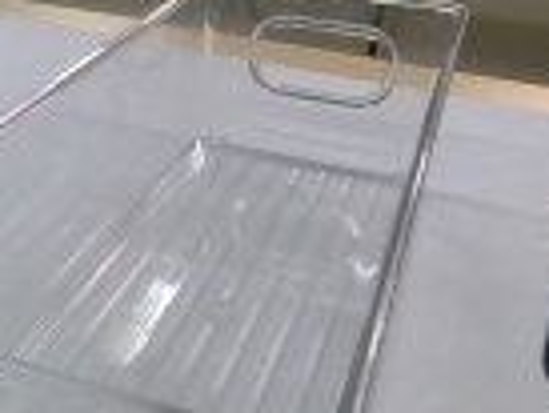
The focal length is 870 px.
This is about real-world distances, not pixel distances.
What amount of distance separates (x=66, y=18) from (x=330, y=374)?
1.368 ft

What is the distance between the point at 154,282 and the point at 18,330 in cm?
5.5

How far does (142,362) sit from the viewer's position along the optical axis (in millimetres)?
246

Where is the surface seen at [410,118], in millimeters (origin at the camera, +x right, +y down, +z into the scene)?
(53, -37, 382)

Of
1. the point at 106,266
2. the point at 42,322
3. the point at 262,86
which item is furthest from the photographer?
the point at 262,86

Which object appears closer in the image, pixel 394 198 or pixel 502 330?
pixel 502 330

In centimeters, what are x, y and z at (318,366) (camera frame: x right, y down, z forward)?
(1.1, 4.5, 25.8)

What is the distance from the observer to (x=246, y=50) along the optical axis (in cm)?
35.8

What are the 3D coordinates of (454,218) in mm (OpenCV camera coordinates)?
(62, 4, 345)

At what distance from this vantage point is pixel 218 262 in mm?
297

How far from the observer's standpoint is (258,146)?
0.374 meters

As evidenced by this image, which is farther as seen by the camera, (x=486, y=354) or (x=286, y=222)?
(x=286, y=222)

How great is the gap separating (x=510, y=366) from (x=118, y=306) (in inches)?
4.39

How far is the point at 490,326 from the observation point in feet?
0.943

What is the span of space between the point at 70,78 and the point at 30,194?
3.5 cm

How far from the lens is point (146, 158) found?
316 mm

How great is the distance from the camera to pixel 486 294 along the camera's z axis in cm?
30.2

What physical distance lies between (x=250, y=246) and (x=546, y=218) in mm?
114

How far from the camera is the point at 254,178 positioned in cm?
35.5

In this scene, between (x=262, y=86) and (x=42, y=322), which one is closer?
(x=42, y=322)

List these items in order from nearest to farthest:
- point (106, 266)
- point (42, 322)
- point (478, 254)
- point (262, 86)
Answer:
point (42, 322) < point (106, 266) < point (478, 254) < point (262, 86)

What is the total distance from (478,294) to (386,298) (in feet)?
0.498

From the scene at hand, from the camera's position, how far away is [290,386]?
24.8 cm
